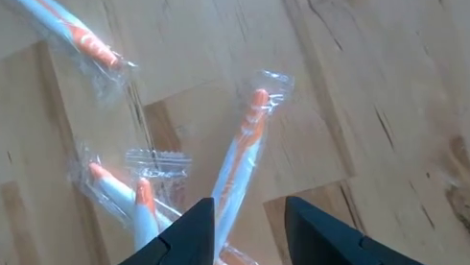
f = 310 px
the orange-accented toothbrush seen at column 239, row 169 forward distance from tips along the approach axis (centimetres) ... 3.8
